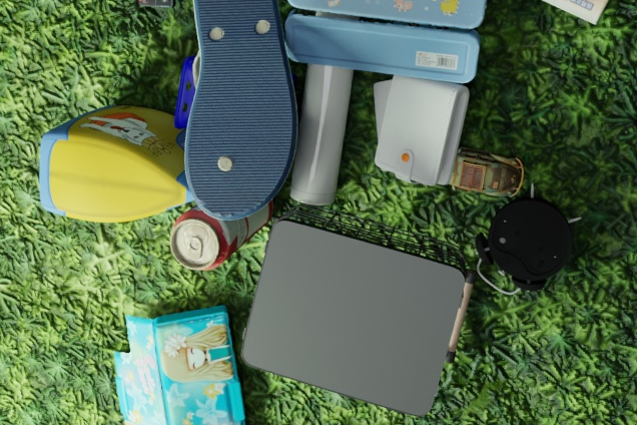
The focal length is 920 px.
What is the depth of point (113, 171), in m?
0.994
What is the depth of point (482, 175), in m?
0.985
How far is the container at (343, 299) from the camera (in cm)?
100.3
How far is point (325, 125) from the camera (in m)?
1.012
